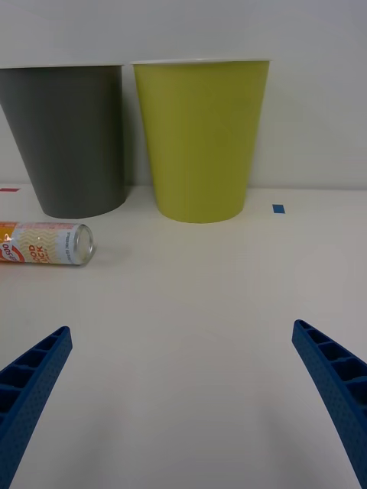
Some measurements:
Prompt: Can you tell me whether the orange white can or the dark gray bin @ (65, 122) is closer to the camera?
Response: the orange white can

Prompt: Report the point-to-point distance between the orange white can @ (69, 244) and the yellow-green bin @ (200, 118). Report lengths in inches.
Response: approx. 9.2 in

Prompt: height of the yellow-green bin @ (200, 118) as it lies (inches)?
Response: approx. 8.8 in

